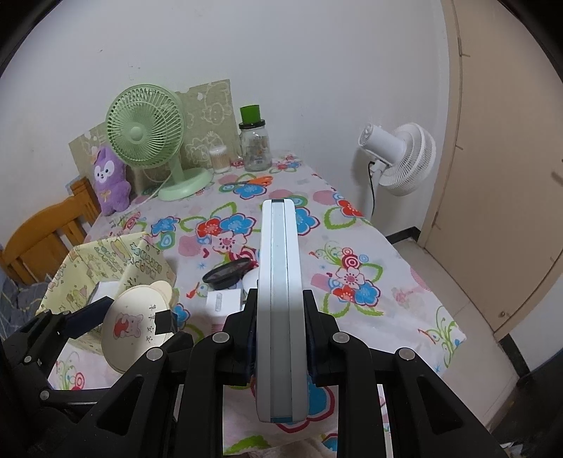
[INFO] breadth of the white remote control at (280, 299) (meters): 0.02
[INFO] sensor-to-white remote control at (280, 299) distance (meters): 0.09
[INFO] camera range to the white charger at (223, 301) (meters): 0.25
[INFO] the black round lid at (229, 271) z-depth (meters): 0.28
